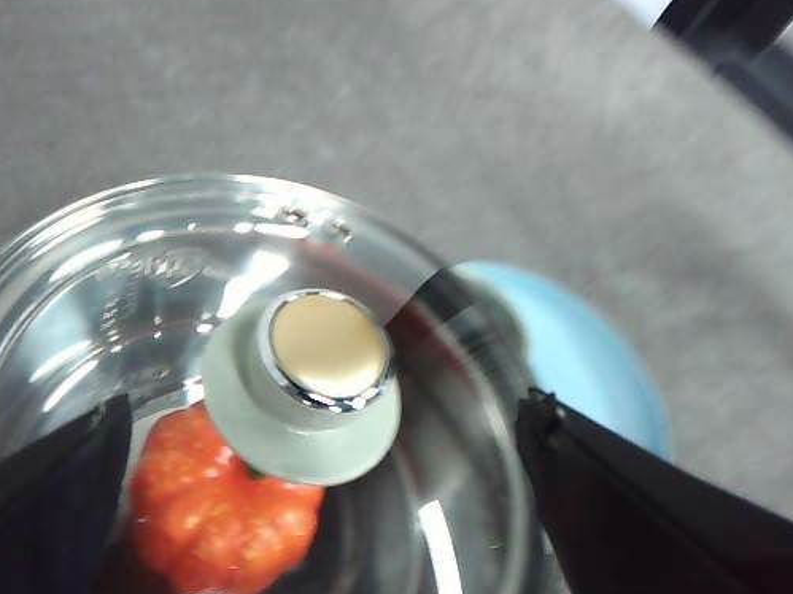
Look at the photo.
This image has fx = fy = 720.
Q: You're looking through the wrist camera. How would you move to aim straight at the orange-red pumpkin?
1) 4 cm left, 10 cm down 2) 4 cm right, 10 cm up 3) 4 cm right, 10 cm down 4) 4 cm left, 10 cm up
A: 1) 4 cm left, 10 cm down
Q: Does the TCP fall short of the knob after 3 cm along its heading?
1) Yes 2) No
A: 1) Yes
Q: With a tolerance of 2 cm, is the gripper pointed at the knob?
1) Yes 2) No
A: 2) No
